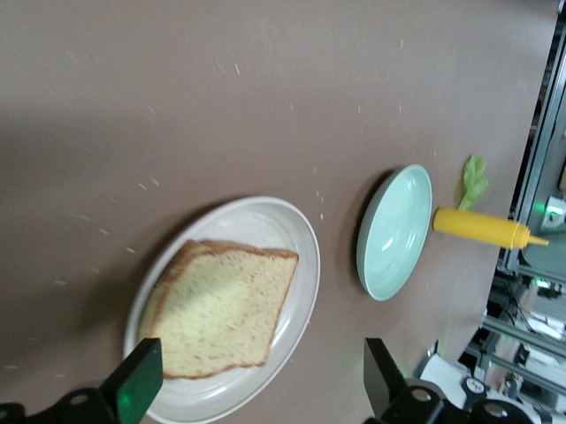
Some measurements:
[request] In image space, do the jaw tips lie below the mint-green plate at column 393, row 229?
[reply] yes
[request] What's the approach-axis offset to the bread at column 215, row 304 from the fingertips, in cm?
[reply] approx. 10.1 cm
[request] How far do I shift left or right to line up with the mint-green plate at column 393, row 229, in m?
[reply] right 0.176 m
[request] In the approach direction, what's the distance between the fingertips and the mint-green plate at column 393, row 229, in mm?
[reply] approx. 364 mm
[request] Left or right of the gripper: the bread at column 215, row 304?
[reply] left
